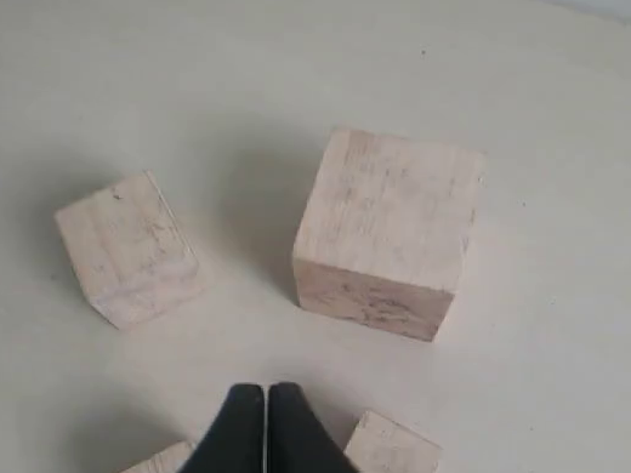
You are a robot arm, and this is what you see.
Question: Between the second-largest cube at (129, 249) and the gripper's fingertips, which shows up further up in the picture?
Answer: The second-largest cube at (129, 249) is further up in the picture.

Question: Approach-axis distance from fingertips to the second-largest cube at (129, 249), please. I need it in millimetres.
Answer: The forward offset of the second-largest cube at (129, 249) from the gripper's fingertips along the gripper's pointing direction is 189 mm.

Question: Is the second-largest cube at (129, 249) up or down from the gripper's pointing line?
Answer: For pointing at the second-largest cube at (129, 249), the required vertical shift in gripper coordinates is down.

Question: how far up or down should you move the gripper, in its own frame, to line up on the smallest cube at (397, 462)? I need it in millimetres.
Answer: The gripper's vertical error to the smallest cube at (397, 462), expressed in its own frame, is 110 mm down.

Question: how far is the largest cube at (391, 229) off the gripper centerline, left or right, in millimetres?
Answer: Taken left-right from the claw, the largest cube at (391, 229) is located 60 mm right.

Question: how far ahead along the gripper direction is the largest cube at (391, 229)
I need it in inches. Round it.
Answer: The along-axis distance from the fingertips to the largest cube at (391, 229) works out to 6 in.

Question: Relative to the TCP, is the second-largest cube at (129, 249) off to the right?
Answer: no

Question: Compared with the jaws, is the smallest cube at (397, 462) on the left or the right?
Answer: The lateral correction needed for the smallest cube at (397, 462) is to the right.

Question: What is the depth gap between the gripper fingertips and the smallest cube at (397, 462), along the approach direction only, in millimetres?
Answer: The approach depth from the fingertips to the smallest cube at (397, 462) is about 124 mm.

